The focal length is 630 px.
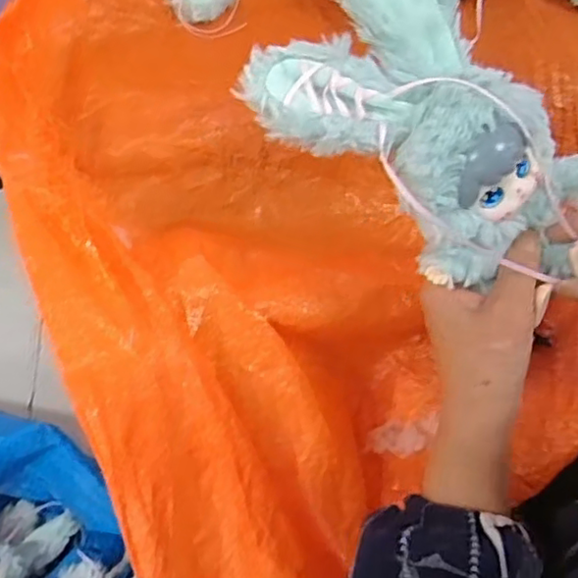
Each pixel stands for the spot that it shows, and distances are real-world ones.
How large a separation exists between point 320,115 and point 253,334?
0.148m

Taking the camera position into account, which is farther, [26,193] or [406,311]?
[406,311]

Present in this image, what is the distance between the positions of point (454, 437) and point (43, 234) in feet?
0.850

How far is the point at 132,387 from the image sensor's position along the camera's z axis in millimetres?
348

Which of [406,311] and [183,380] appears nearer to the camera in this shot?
[183,380]

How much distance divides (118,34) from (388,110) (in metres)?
0.304

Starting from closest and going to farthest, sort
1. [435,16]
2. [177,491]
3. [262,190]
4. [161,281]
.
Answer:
[435,16]
[177,491]
[161,281]
[262,190]

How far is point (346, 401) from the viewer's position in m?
0.491

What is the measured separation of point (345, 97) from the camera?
0.326 m

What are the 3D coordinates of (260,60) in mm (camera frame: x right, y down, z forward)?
(-16, -125, 331)

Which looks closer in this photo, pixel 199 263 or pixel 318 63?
pixel 318 63

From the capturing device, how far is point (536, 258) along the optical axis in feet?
1.142

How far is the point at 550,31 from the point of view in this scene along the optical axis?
49.3 cm

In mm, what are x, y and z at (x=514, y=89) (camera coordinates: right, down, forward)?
(120, -105, 318)

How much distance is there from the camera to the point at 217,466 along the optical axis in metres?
0.366

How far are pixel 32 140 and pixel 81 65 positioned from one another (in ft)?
0.364

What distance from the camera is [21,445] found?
0.817 metres

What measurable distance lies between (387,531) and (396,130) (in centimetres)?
20.6

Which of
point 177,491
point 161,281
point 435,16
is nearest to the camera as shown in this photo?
point 435,16

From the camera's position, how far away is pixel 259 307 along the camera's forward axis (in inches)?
16.10

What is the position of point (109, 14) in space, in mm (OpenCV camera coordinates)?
(-153, -235, 521)

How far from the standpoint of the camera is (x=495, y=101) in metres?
0.308

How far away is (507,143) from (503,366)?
0.116 meters
